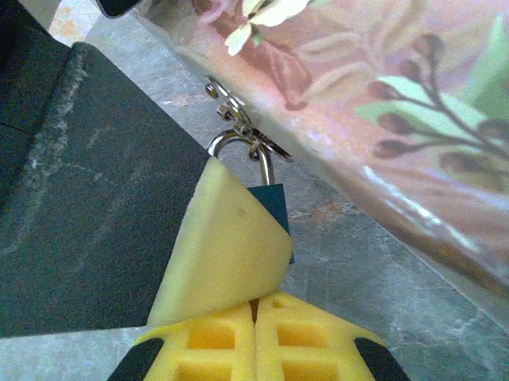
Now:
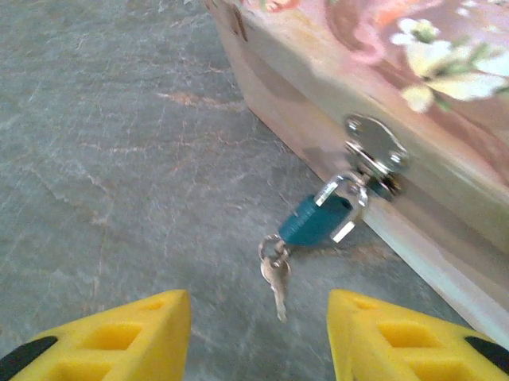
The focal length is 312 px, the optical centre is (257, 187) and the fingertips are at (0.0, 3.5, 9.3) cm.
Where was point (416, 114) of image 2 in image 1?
[231, 58]
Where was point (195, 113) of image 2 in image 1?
[188, 111]
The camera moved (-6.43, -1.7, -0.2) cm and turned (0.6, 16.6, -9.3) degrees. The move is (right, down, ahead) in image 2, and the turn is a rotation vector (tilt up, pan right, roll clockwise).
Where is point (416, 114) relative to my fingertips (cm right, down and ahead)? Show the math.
Same point in image 1: (231, 58)
Lens distortion: small
Without the rotation = (231, 58) rotated by (-0.6, -16.6, 9.3) degrees = (159, 44)
Disparity in x = 159 - 416 = -257 px
Pixels from centre = 159 - 257 = -98 px
Depth = (focal length × move right - pixels from centre × move ahead) / disparity = (312 × (-6.43) - (-98) × (-0.2)) / (-257) = (-2006.16 - 19.6) / (-257) = -2025.76 / (-257) = 7.9 cm
Right of the camera = (x - centre x) × depth / focal length = (416 - 257) × 7.9 / 312 = 4.0 cm
Down from the camera = (y - centre y) × depth / focal length = (114 - 187) × 7.9 / 312 = -1.8 cm
Offset = (right, down, depth) - fingertips = (4.0, -1.8, 7.9) - (0.0, 3.5, 9.3) = (4.0, -5.3, -1.4) cm
Would closing now pinch that exact spot? no
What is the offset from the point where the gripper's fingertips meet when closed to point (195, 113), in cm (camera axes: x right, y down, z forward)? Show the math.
Same point in image 1: (188, 111)
Lens distortion: small
Without the rotation = (188, 111) rotated by (-0.6, -16.6, 9.3) degrees = (100, 87)
Disparity in x = 100 - 195 = -95 px
Pixels from centre = 100 - 257 = -157 px
Depth = (focal length × move right - pixels from centre × move ahead) / disparity = (312 × (-6.43) - (-157) × (-0.2)) / (-95) = (-2006.16 - 31.4) / (-95) = -2037.56 / (-95) = 21.4 cm
Right of the camera = (x - centre x) × depth / focal length = (195 - 257) × 21.4 / 312 = -4.3 cm
Down from the camera = (y - centre y) × depth / focal length = (113 - 187) × 21.4 / 312 = -5.1 cm
Offset = (right, down, depth) - fingertips = (-4.3, -5.1, 21.4) - (0.0, 3.5, 9.3) = (-4.3, -8.6, 12.1) cm
Would closing now pinch that exact spot? no
